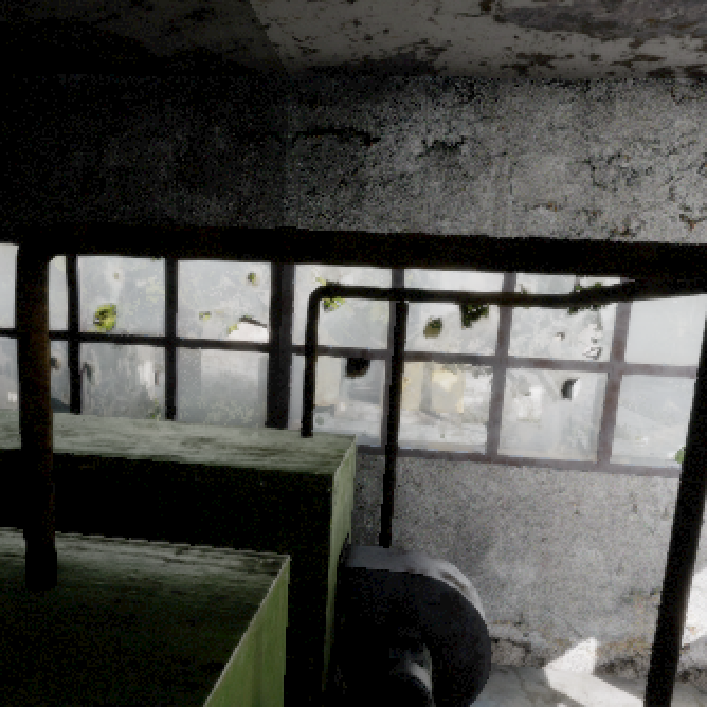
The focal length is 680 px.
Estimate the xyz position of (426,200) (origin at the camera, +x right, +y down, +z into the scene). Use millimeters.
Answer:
(812, -1669, 8176)

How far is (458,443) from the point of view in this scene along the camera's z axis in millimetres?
25195

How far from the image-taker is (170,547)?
346 centimetres

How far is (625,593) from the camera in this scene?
26.6 feet

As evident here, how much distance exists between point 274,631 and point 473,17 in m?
5.68

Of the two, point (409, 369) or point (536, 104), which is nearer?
point (536, 104)

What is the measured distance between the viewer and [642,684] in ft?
26.3

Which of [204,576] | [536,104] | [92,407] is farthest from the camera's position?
[92,407]

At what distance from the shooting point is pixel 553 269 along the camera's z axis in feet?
8.42

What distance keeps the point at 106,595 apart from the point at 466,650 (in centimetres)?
434

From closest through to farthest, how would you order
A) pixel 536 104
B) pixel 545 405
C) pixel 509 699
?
1. pixel 509 699
2. pixel 536 104
3. pixel 545 405

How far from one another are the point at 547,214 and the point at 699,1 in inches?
94.1

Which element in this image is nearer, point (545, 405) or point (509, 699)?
point (509, 699)

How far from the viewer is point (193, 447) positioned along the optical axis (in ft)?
20.2

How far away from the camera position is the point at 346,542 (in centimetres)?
659

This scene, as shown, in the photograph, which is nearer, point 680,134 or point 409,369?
point 680,134

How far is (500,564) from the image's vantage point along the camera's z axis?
8.23 meters

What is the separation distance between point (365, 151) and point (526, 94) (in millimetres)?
1831

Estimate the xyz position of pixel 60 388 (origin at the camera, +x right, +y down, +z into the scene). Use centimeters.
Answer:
(-988, 130, 2238)

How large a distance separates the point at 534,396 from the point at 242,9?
2602cm

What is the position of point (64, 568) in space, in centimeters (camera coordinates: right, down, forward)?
(-139, 104, 307)

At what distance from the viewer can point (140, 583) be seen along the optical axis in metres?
2.96

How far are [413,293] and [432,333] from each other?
2406cm
